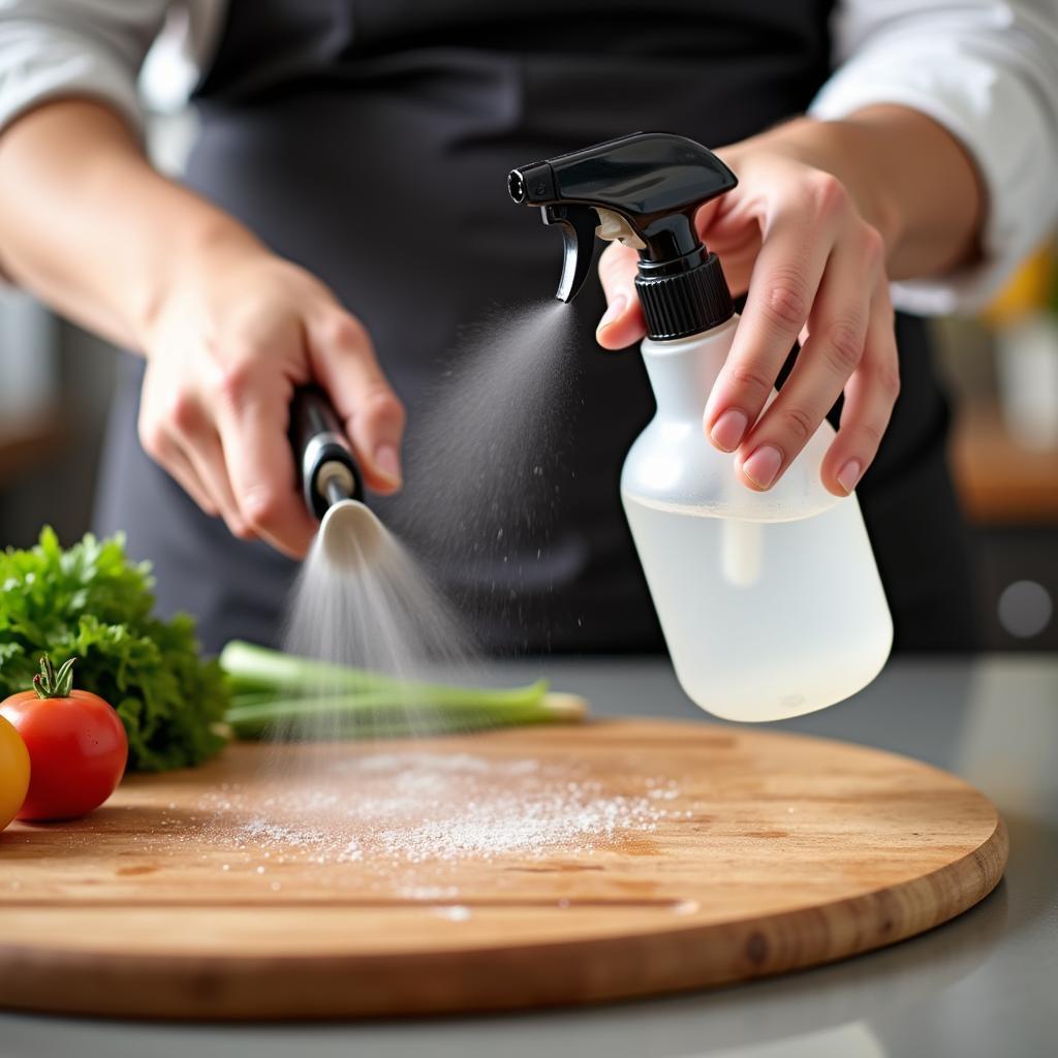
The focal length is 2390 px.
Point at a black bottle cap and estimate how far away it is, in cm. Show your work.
Position in the image: (685, 301)
Edge pixels: (644, 312), (729, 290)
Size in the image = sqrt((729 - 644)^2 + (312 - 290)^2) = 88 px
Real size ≈ 3.0 cm
Depth = focal length * real size / size in the image = 2390 * 3.0 / 88 = 81.5 cm
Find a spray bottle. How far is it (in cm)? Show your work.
Position in the image: (681, 492)
Edge pixels: (601, 145), (804, 712)
Size in the image = sqrt((804 - 601)^2 + (712 - 145)^2) = 602 px
Real size ≈ 20.8 cm
Depth = focal length * real size / size in the image = 2390 * 20.8 / 602 = 82.6 cm
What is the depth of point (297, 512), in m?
0.901
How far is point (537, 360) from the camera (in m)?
0.858
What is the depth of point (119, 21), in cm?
118.4
